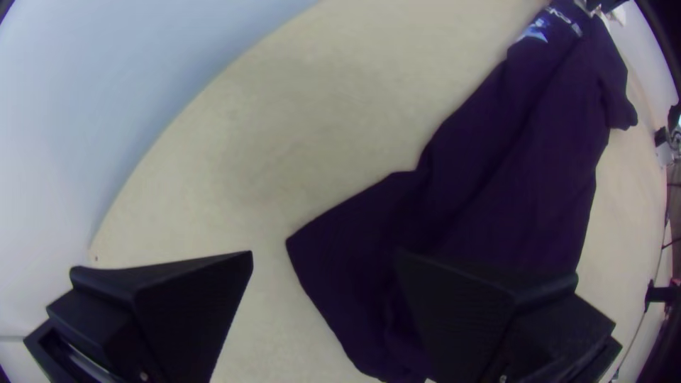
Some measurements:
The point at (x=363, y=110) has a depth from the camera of 20.4 centimeters.
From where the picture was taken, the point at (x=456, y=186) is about 15.6 centimeters away.
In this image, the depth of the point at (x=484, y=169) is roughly 15.6 centimeters.
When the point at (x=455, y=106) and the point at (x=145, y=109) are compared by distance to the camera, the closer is the point at (x=455, y=106).
